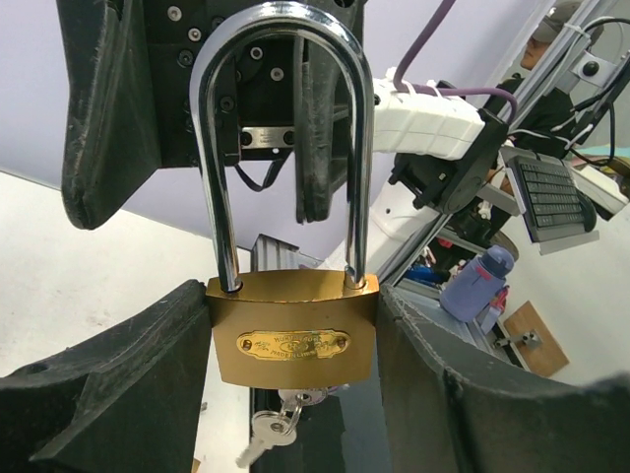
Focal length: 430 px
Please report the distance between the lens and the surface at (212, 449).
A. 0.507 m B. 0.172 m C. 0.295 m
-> A. 0.507 m
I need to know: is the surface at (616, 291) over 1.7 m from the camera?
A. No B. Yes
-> B. Yes
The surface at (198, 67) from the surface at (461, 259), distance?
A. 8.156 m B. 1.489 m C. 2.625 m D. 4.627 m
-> B. 1.489 m
